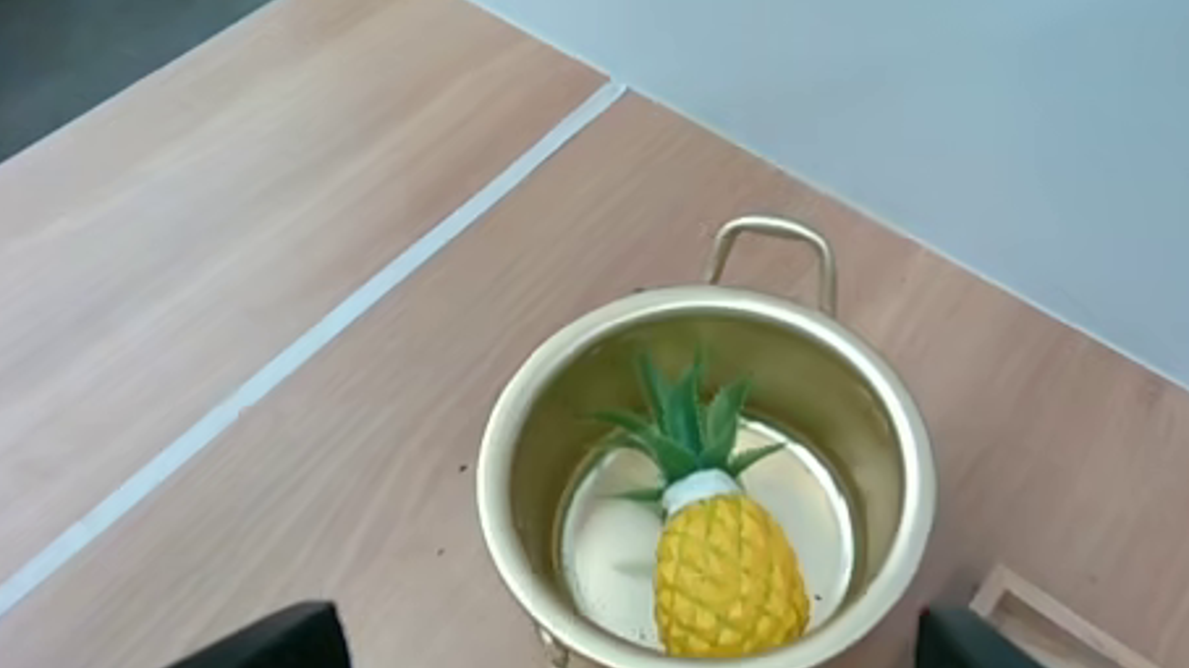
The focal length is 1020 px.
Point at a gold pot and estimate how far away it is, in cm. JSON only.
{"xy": [855, 483], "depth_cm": 42.4}
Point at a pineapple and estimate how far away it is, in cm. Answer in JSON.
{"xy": [726, 567], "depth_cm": 35.9}
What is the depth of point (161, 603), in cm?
40.2
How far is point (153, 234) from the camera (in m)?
0.508
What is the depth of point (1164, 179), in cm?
41.3
